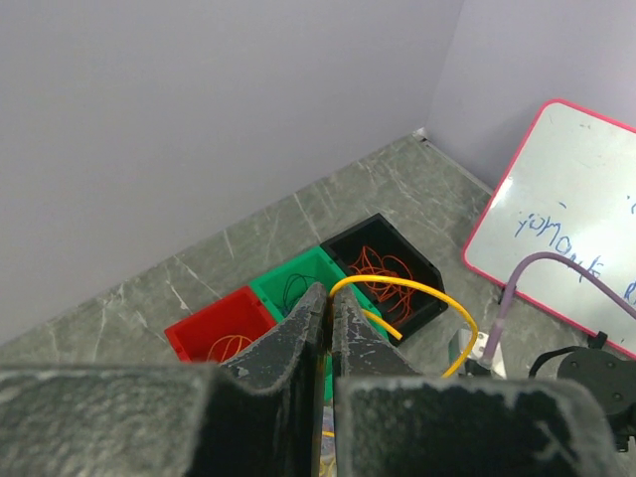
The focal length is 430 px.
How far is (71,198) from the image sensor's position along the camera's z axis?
531 millimetres

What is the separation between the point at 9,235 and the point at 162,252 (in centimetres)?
21.2

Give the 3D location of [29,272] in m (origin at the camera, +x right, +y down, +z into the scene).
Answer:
(-0.361, 0.043, 0.563)

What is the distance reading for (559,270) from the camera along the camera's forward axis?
647 millimetres

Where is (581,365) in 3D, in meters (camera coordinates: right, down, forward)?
(0.224, 0.107, 0.344)

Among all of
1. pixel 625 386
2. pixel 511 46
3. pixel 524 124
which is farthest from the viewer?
pixel 524 124

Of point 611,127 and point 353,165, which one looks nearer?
point 611,127

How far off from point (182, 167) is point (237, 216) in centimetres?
16.4

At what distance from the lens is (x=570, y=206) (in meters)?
0.632

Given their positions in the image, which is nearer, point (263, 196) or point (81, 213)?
point (81, 213)

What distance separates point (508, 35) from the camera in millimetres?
731

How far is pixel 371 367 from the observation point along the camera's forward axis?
3.07 inches

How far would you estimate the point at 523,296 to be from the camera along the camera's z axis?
0.675 metres

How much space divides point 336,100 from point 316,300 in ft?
2.131

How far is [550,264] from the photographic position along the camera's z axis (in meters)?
0.652

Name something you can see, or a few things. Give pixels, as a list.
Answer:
- yellow-orange cable (394, 280)

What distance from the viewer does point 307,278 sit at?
25.86 inches

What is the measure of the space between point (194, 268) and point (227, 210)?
109mm
